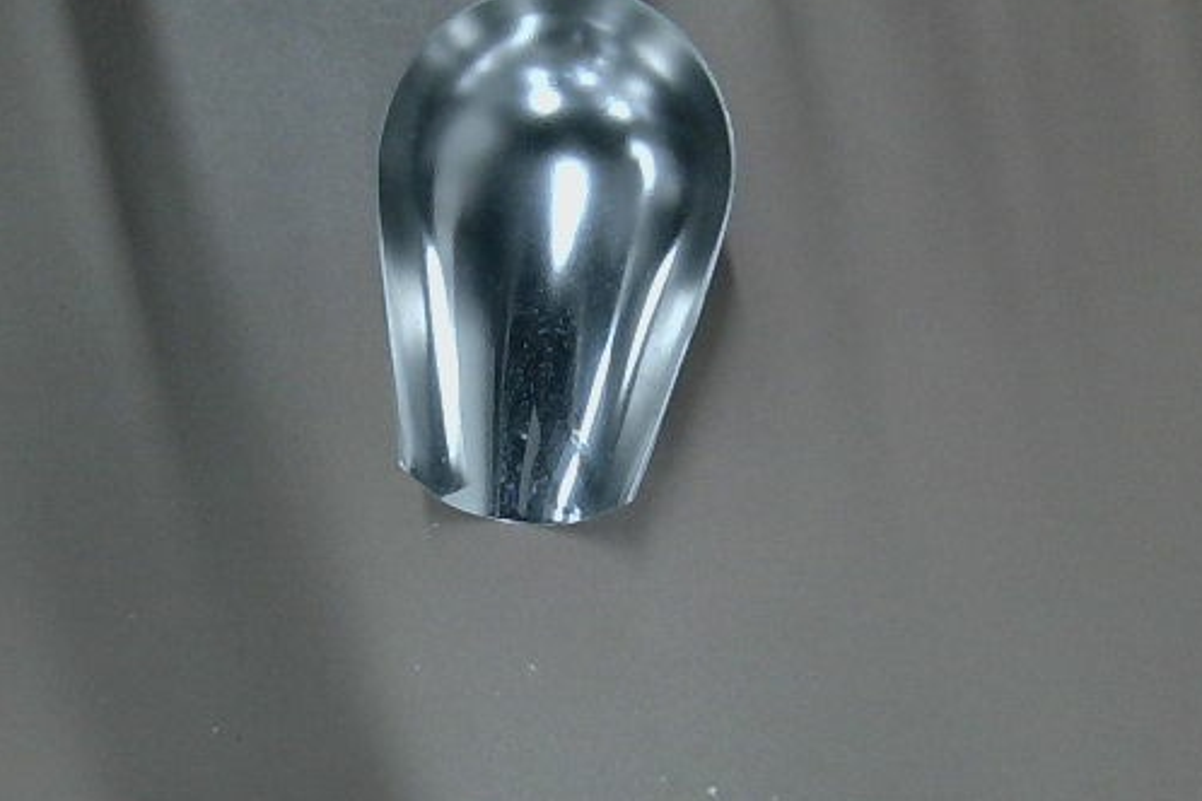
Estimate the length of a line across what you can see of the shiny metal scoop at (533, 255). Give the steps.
Real size ~ 9.4 cm
Endpoints: (380, 255), (720, 255)
Size in pixels = 720 - 380 = 340 px
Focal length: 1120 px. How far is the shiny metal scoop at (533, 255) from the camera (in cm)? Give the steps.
Distance = focal length * real size / size in pixels = 1120 * 9.4 / 340 = 31.0 cm
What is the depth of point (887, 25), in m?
0.329
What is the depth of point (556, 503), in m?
0.326
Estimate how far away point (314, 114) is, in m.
0.333
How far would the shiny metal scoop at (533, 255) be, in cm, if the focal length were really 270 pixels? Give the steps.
Distance = focal length * real size / size in pixels = 270 * 9.4 / 340 = 7.5 cm
